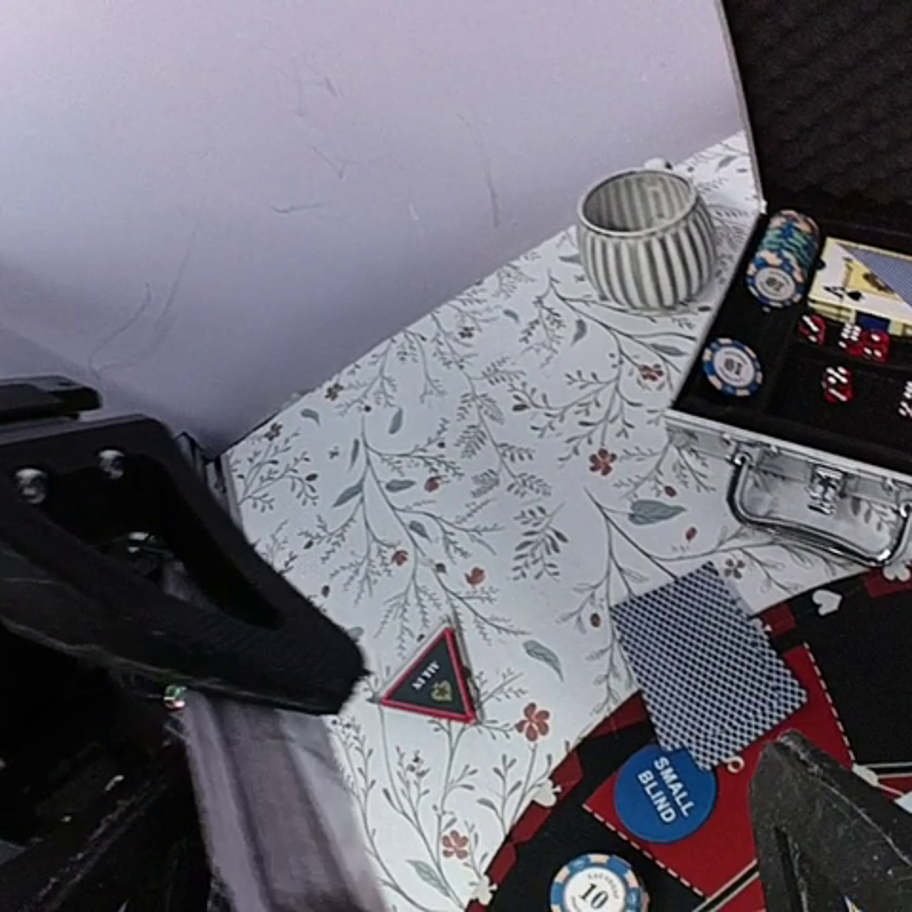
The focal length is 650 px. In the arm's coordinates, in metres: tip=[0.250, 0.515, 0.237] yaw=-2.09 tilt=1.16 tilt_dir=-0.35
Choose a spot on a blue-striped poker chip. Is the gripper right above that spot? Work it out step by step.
Blue-striped poker chip: at (595, 882)
Where the gripper would land: (661, 848)
Offset right in the picture ≈ -0.028 m
Offset up in the picture ≈ -0.014 m
Picture right, in the arm's axes = (cos(yaw), sin(yaw)) = (cos(-2.09), sin(-2.09)) = (-0.496, -0.868)
Picture up, in the arm's axes = (-sin(yaw), cos(yaw)) = (0.868, -0.496)
Move = offset right · picture right + offset up · picture up = -0.028 · (-0.496, -0.868) + (-0.014) · (0.868, -0.496) = (0.002, 0.031) m
Target = tip + move = (0.250, 0.515) + (0.002, 0.031) = (0.252, 0.546) m
Length of the move = √(0.002² + 0.031²) = 0.031 m
Lined up (within 0.02 m)? 0.031 ≥ 0.02, so no
